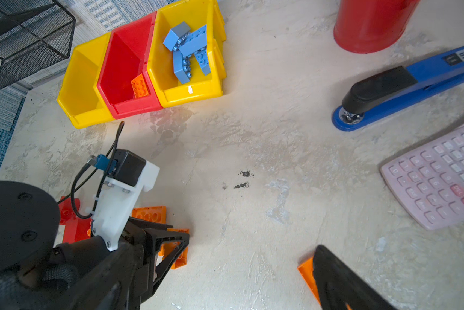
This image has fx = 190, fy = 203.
> If rows were numbered upward starting from the bottom edge, which of the blue stapler at x=379, y=96 or the calculator at x=436, y=179 would be in a lower-numbered row?
the calculator
> Turning the photo upside down by spinning it 180 degrees, on which side would the calculator at x=436, y=179 appear, right or left?
left
> To move the calculator at x=436, y=179 away from the middle of the image, do I slide it right or left?
right
